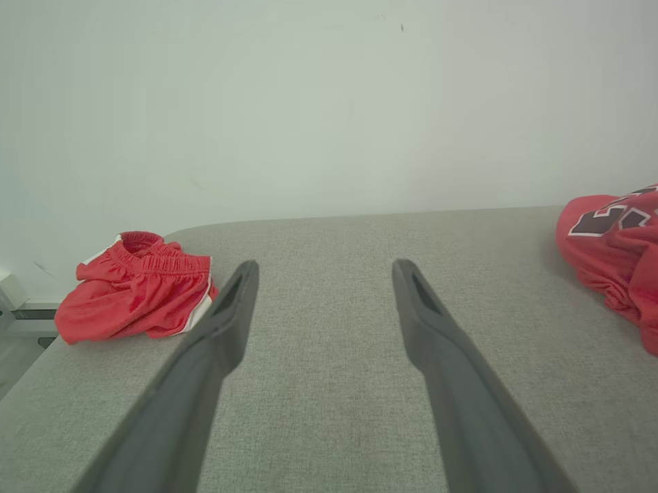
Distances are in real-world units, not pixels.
distance from the spot at pixel (x=171, y=248) to the spot at pixel (x=480, y=155) is roughly 54.6 cm
The spot at pixel (x=608, y=142) is at a depth of 59.9 cm.
Relative to the camera, the spot at pixel (x=171, y=248) sits at a depth of 38.8 cm.
The z-distance from the camera to the spot at pixel (x=480, y=155) is 62.0 cm.
When the spot at pixel (x=203, y=54) and the spot at pixel (x=611, y=264) are compared by camera distance, the farther is the spot at pixel (x=203, y=54).
The spot at pixel (x=214, y=194) appears at a camera distance of 68.3 cm.
